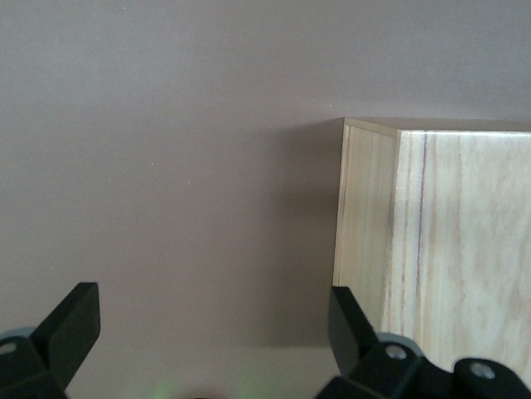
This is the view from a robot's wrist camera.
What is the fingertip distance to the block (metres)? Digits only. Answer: 0.379
